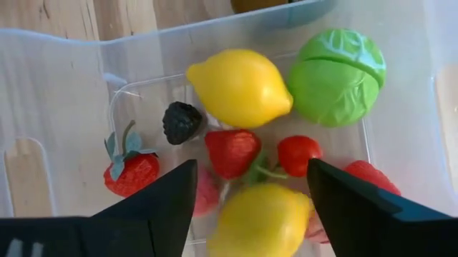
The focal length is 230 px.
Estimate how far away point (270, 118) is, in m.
0.13
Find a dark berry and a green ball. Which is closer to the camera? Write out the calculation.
Dark berry: at (182, 121), depth ≈ 14.3 cm
Green ball: at (338, 68), depth ≈ 11.4 cm
Depths: 11.4 < 14.3
Answer: green ball
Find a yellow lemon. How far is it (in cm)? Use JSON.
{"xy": [259, 220], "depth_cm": 11.9}
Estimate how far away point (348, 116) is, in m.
0.12
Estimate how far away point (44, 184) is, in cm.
17.1
